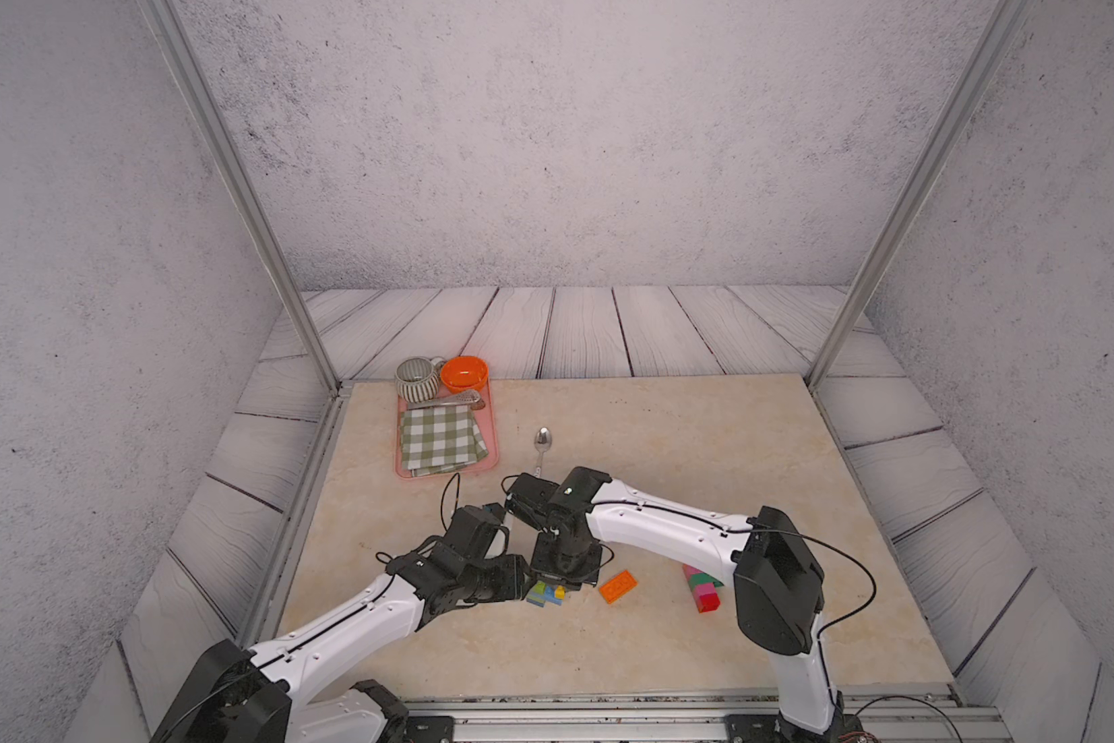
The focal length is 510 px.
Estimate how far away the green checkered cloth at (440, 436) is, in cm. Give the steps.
Physical span ≈ 17.5 cm
Edges: (400, 443), (480, 429)
Span in the image = √((480 − 400)² + (443 − 429)²) = 81 px
Depth = focal length × physical span ÷ span in the image = 510 × 17.5 ÷ 81 = 110.2 cm
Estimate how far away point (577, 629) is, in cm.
86.2
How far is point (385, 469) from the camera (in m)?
1.075
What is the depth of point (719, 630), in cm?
86.3
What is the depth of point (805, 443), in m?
1.119
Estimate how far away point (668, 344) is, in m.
1.200
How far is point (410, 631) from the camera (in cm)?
57.8
